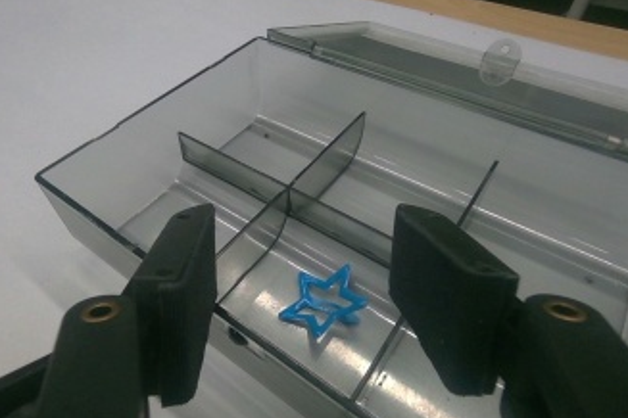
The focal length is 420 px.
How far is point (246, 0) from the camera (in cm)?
35.0
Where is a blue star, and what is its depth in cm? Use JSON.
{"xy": [342, 313], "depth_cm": 14.6}
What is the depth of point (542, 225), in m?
0.16
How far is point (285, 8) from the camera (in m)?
0.34
